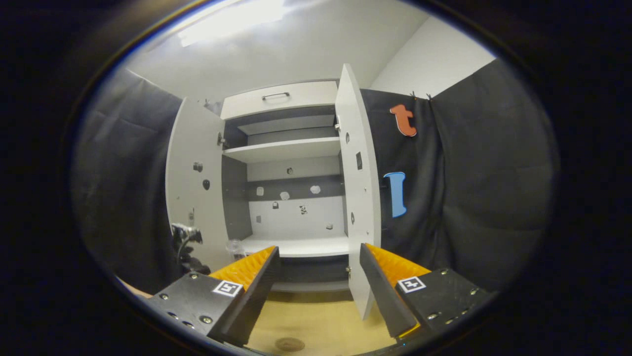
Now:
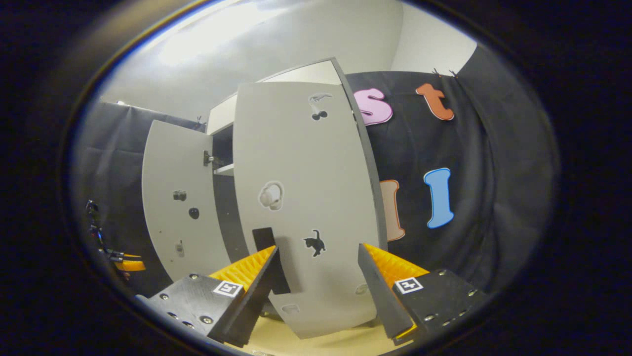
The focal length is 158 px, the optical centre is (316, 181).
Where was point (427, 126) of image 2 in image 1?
[392, 139]
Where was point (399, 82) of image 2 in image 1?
[378, 101]
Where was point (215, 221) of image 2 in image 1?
[220, 195]
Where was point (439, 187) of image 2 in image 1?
[396, 186]
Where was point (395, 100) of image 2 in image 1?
[371, 116]
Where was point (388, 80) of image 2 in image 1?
[370, 98]
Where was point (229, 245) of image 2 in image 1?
[227, 220]
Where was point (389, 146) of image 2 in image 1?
hidden
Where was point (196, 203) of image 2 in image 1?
[209, 176]
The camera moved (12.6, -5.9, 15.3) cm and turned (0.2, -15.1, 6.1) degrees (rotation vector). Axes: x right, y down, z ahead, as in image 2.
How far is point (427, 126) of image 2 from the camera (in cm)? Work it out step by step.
Match in image 1: (392, 139)
Lens distortion: too large to triangulate
Depth: about 59.6 cm
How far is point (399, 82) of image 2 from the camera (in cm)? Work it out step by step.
Match in image 1: (378, 101)
Lens distortion: too large to triangulate
Depth: about 64.1 cm
